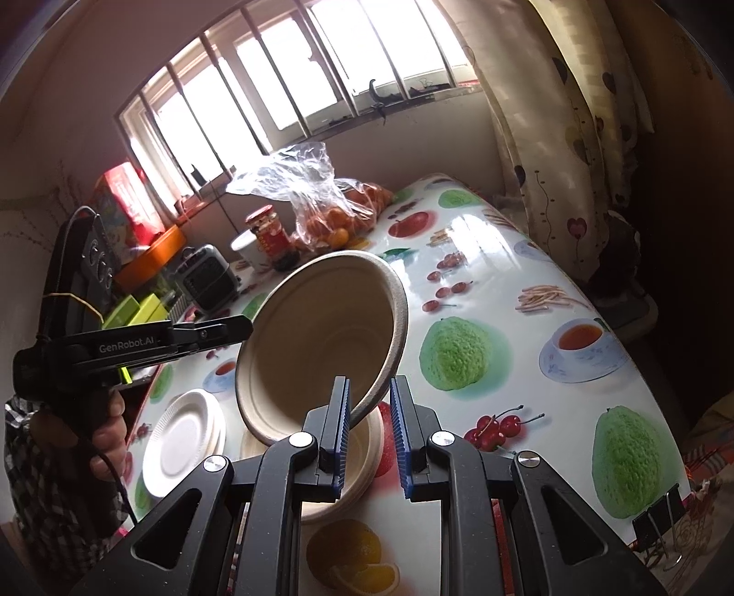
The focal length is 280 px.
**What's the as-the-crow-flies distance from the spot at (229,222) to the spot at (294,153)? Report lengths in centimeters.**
Estimated: 39.5 cm.

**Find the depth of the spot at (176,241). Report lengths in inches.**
29.9 in from the camera.

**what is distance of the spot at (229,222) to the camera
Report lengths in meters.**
It's roughly 0.804 m from the lens.

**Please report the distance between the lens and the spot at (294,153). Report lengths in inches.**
Depth: 21.1 in.

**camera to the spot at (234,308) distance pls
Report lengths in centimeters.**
Roughly 55.3 cm from the viewpoint.

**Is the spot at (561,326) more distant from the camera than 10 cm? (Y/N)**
Y

